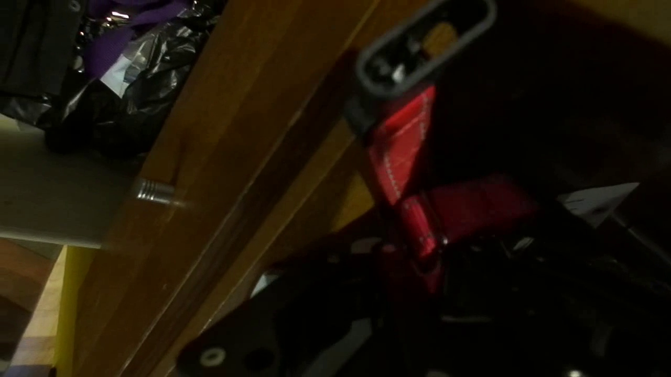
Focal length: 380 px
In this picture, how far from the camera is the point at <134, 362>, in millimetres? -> About 203mm.
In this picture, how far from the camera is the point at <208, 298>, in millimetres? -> About 178mm.
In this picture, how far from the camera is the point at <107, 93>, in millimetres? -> About 356mm.
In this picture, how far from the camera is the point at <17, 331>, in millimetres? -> About 1698mm.
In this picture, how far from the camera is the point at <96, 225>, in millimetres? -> About 328mm.
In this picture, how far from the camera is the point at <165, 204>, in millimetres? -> About 212mm.
